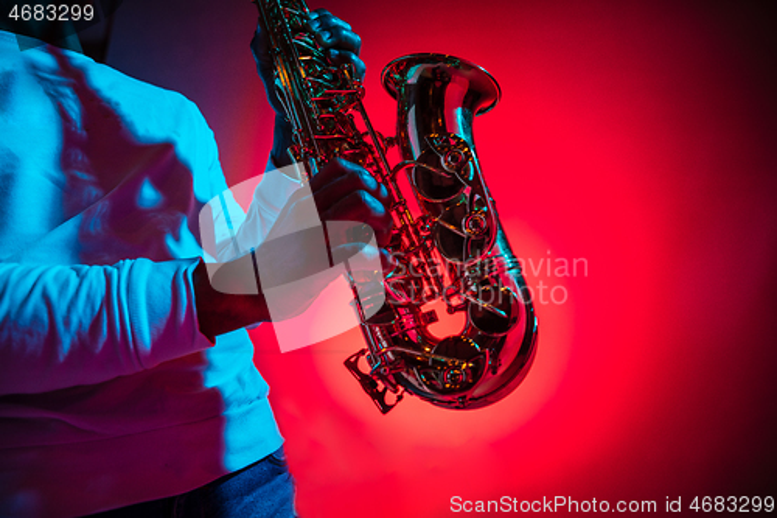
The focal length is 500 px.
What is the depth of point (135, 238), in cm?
52.8
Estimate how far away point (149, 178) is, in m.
0.562
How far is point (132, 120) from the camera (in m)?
0.574
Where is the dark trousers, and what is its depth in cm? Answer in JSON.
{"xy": [227, 497], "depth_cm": 52.0}
